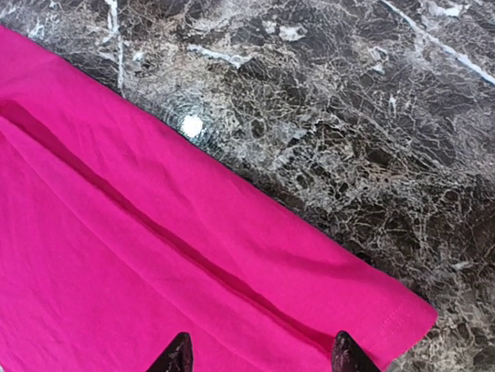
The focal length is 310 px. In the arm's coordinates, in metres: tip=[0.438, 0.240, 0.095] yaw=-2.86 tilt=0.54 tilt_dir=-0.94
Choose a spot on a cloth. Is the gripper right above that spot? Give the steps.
Cloth: pixel (121, 241)
Spot straight below the gripper: (288, 292)
Gap right in the picture ≈ -0.109 m
Gap up in the picture ≈ 0.023 m
Picture right, in the arm's axes = (cos(yaw), sin(yaw)) = (cos(-2.86), sin(-2.86)) = (-0.961, -0.278)
Picture up, in the arm's axes = (-sin(yaw), cos(yaw)) = (0.278, -0.961)
Move = gap right × picture right + gap up × picture up = -0.109 × (-0.961, -0.278) + 0.023 × (0.278, -0.961) = (0.111, 0.008) m
Goal = tip + move = (0.438, 0.240) + (0.111, 0.008) = (0.549, 0.248) m
Length of the move = √(0.111² + 0.008²) = 0.111 m
Lined up (within 0.02 m)? 0.111 ≥ 0.02, so no
